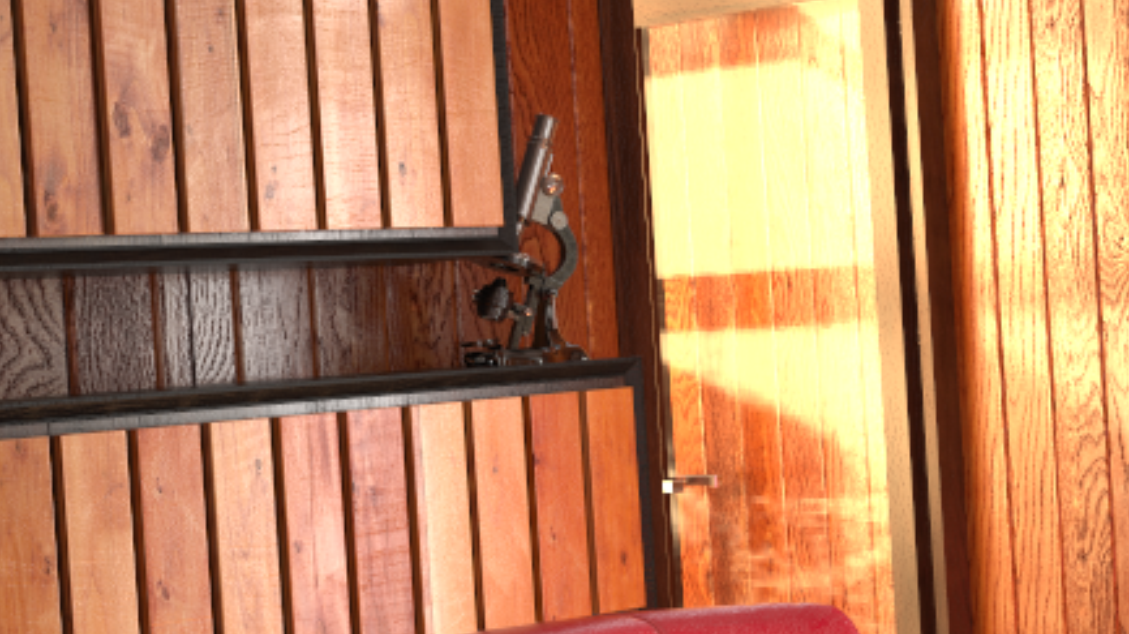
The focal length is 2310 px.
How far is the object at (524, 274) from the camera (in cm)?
327.0
